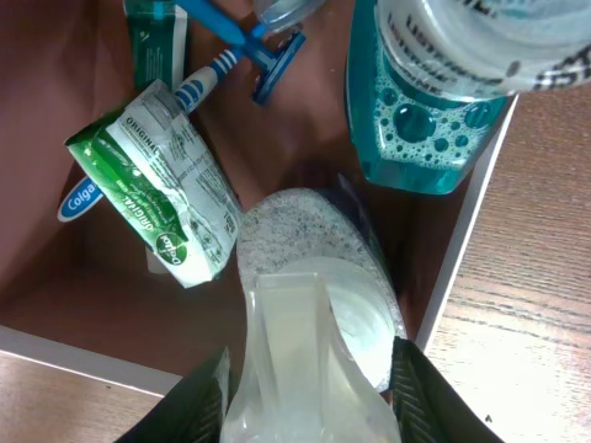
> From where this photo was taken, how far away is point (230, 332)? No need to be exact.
~22 cm.
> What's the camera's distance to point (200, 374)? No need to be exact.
~8 cm.
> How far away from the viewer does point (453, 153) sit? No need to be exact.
~9 cm.
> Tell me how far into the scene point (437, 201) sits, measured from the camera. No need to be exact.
~17 cm.
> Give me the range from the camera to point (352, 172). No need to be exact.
~22 cm.
